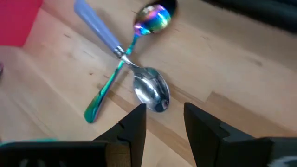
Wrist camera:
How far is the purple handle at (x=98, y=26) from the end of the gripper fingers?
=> The gap is 0.123 meters.
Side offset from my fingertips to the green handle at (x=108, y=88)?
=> Around 0.062 meters to the left.
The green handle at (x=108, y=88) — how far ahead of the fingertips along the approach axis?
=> About 0.069 meters, forward only.
